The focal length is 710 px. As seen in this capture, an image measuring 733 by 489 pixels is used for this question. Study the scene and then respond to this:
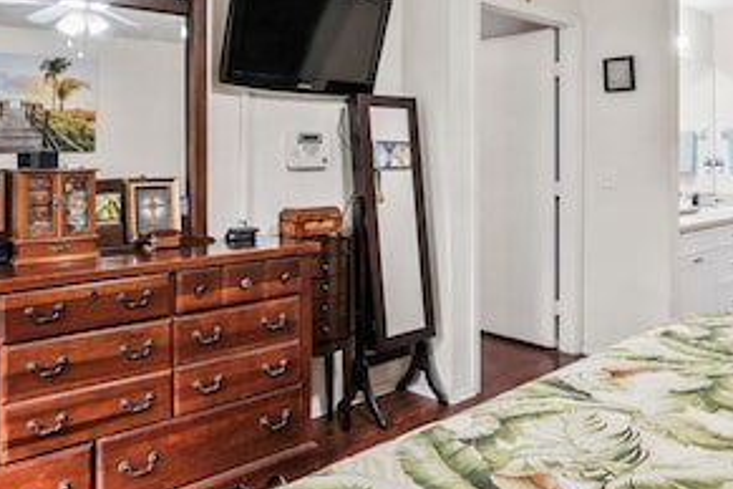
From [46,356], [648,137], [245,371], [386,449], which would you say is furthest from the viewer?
[648,137]

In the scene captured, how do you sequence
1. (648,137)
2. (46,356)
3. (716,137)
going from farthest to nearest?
1. (716,137)
2. (648,137)
3. (46,356)

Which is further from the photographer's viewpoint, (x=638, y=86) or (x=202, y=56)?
(x=638, y=86)

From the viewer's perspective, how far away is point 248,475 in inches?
111

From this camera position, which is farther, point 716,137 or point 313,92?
point 716,137

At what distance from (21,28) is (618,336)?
338 cm

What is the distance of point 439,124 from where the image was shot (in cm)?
363

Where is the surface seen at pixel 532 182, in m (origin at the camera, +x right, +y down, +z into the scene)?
(1.10, -0.41, 4.52)

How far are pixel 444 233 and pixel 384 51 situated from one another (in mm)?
1010

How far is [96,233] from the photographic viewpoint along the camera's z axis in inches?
112

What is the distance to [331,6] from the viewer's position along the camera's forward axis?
327 cm

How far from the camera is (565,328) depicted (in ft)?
14.6

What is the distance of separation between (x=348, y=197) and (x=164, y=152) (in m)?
0.97

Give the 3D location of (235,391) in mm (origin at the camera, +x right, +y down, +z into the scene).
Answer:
(-444, 515, 2767)

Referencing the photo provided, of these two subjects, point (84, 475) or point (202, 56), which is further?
point (202, 56)

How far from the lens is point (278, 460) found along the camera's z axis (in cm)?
290

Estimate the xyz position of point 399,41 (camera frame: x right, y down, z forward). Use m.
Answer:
(0.19, -1.10, 3.74)

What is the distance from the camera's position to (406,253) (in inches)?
145

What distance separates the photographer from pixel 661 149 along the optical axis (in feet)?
12.7

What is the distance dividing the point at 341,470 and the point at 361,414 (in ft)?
7.97

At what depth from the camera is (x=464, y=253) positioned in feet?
12.2

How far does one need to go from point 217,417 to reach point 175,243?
66 centimetres

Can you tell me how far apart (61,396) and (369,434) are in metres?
1.40
